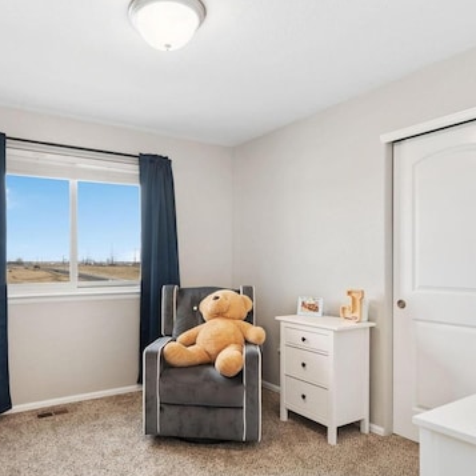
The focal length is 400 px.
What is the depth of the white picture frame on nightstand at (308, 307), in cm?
305.3
